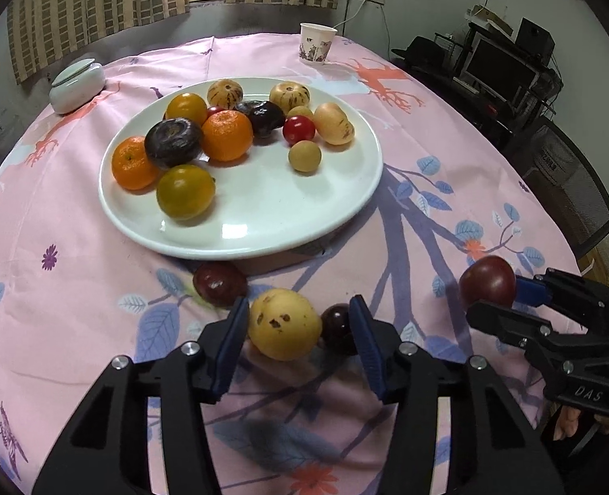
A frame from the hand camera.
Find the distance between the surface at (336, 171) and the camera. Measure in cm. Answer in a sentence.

The camera depth at the surface at (336, 171) is 21.2cm.

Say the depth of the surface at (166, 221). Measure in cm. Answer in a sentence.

From the viewpoint of this photo, the surface at (166, 221) is 16.2cm away.

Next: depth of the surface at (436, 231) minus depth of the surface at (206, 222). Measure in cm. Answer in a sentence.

Taking the surface at (206, 222) as the reference, the surface at (436, 231) is farther away by 3.1cm.

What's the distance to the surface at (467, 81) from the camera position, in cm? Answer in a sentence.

Looking through the camera, the surface at (467, 81) is about 99.6cm away.

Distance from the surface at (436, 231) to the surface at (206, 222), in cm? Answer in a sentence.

The distance separating the surface at (206, 222) and the surface at (436, 231) is roughly 19.1cm.

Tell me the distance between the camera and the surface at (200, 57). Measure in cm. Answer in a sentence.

In this image, the depth of the surface at (200, 57) is roughly 37.1cm.

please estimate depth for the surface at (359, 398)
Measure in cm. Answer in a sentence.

In camera coordinates, the surface at (359, 398) has a depth of 12.3cm.

